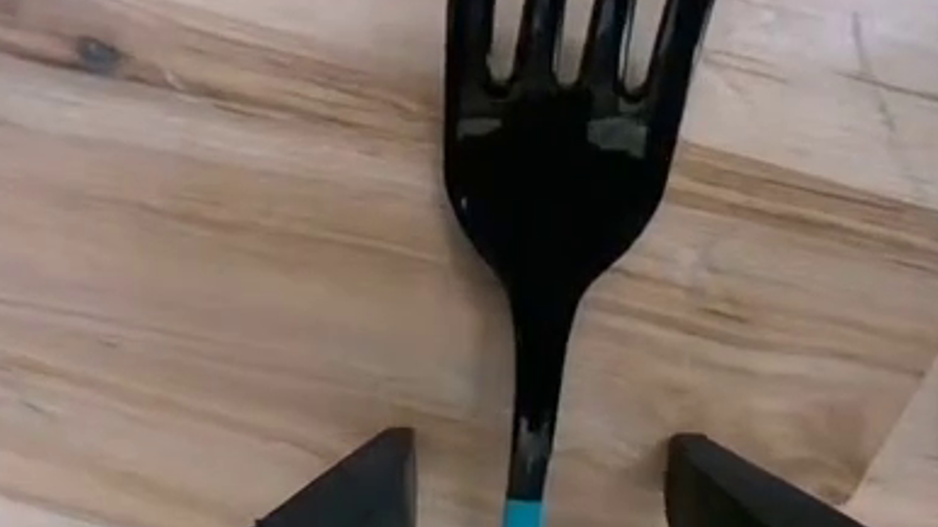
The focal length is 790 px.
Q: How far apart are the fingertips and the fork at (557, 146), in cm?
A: 4.6
